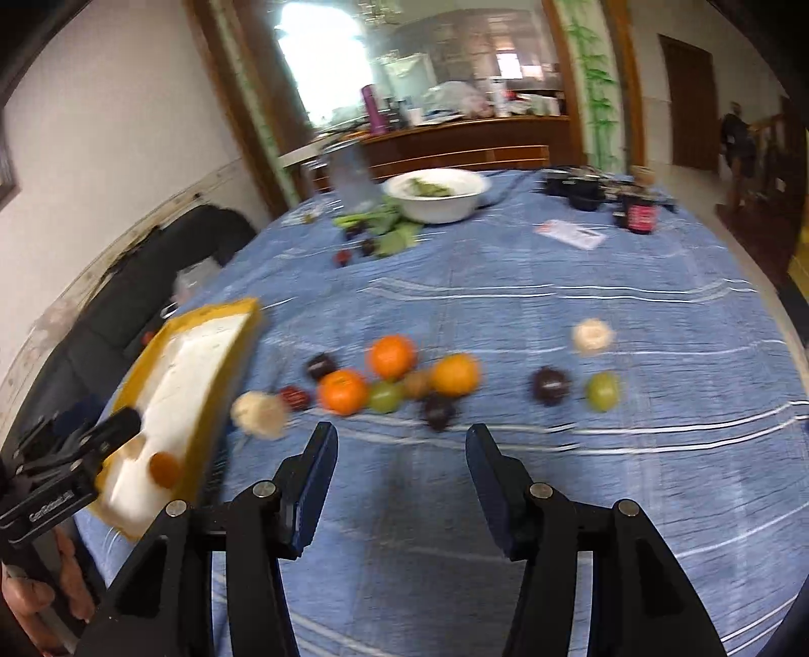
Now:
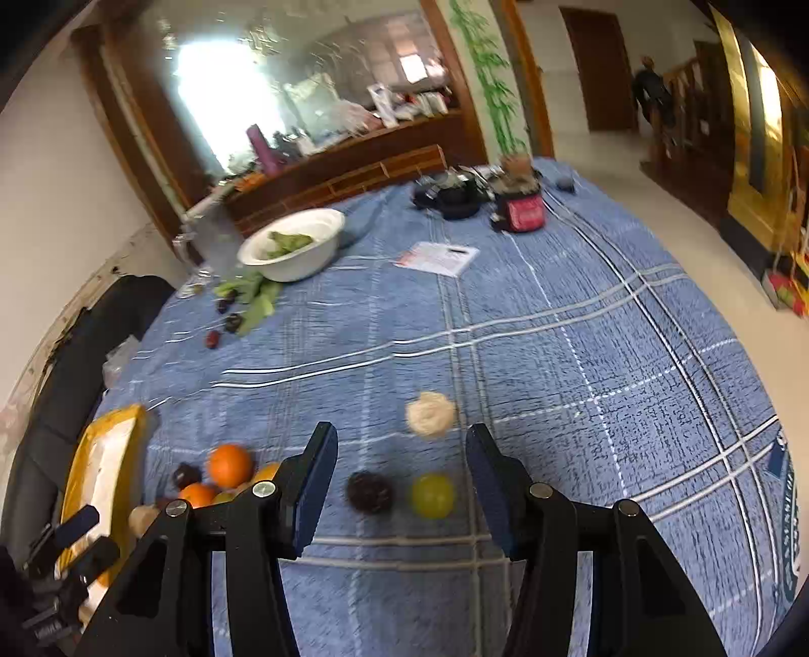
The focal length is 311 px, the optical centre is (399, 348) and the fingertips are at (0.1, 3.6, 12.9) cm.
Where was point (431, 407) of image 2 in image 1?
[597, 330]
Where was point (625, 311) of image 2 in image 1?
[714, 304]
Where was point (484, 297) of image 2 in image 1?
[616, 269]
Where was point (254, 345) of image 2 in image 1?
[405, 264]
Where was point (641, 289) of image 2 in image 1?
[726, 292]
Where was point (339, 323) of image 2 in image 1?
[492, 262]
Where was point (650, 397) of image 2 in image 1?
[732, 362]
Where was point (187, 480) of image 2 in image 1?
[328, 369]
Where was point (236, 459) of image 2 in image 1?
[403, 350]
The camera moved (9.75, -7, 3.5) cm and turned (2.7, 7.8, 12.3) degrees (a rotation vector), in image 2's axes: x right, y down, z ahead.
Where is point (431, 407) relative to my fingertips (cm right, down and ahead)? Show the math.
Match in image 1: (597, 330)
Lens distortion: too large to triangulate
Depth ≈ 19.1 cm
Right of the camera = (x - centre x) · depth / focal length = (431 - 399) · 19.1 / 311 = 2.0 cm
Down from the camera = (y - centre y) · depth / focal length = (407 - 348) · 19.1 / 311 = 3.6 cm
Offset = (right, down, depth) - fingertips = (2.0, 3.6, 19.1) - (0.1, 3.6, 12.9) = (1.9, 0.0, 6.2) cm
Between the fingers? no
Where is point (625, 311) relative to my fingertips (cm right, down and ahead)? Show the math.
Match in image 1: (714, 304)
Lens distortion: too large to triangulate
Depth ≈ 19.3 cm
Right of the camera ≈ 17.5 cm
Down from the camera ≈ -2.9 cm
Offset = (right, down, depth) - fingertips = (17.5, -2.9, 19.3) - (0.1, 3.6, 12.9) = (17.4, -6.5, 6.4) cm
Between the fingers? no
